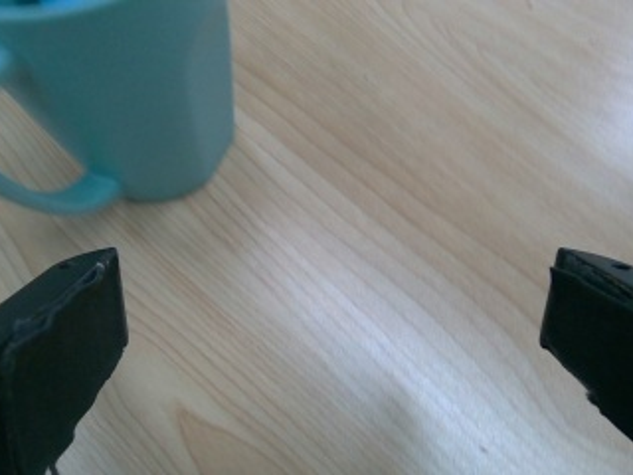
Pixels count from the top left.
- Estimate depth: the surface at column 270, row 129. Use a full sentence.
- Looking through the camera, the surface at column 270, row 129 is about 21 cm away.
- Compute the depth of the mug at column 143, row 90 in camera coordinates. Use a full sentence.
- The mug at column 143, row 90 has a depth from the camera of 13 cm.
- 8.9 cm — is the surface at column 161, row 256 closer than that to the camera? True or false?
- False.
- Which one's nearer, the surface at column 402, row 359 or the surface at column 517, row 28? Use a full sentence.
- Of the surface at column 402, row 359 and the surface at column 517, row 28, the camera is closer to the surface at column 402, row 359.
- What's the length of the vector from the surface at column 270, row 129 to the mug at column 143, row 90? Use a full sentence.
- From the surface at column 270, row 129 to the mug at column 143, row 90 it is 9 cm.
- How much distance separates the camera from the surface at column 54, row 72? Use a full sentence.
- In camera coordinates, the surface at column 54, row 72 has a depth of 11 cm.
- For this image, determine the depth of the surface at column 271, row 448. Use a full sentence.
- The photo places the surface at column 271, row 448 at a depth of 15 cm.
